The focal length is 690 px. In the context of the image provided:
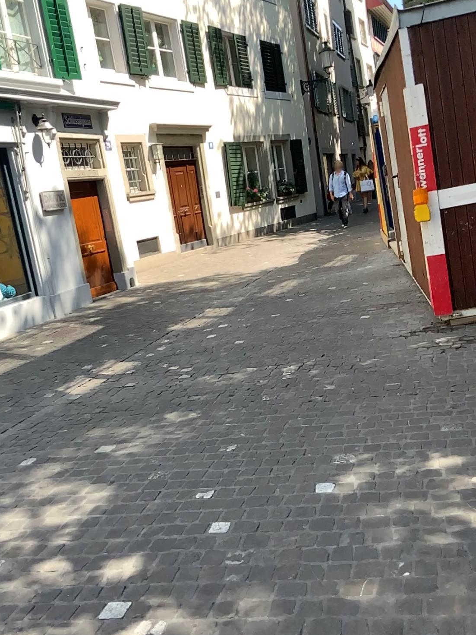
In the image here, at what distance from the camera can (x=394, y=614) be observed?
214 cm

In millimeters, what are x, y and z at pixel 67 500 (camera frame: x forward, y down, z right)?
(3512, 938, -869)

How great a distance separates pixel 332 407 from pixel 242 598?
6.29 feet

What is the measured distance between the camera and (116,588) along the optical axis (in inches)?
102

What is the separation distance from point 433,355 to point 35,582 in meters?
3.10

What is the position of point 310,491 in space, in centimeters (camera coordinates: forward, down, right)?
(310, 79, 33)

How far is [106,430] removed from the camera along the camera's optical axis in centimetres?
454

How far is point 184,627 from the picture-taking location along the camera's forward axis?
2.29 metres

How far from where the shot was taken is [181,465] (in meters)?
3.71

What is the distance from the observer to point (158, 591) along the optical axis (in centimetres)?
253

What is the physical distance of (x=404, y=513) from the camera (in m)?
2.73

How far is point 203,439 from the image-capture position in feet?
13.3

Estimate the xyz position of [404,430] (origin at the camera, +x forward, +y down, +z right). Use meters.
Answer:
(3.59, 0.59, 0.87)

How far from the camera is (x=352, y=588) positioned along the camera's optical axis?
2320mm
